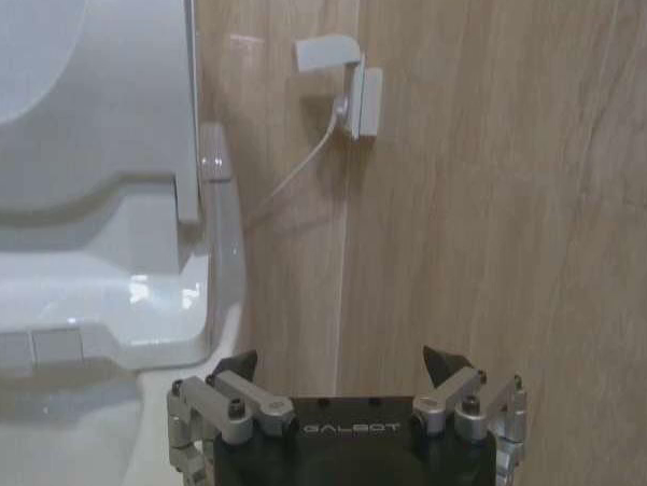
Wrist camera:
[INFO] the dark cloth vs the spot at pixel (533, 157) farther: Not in this picture
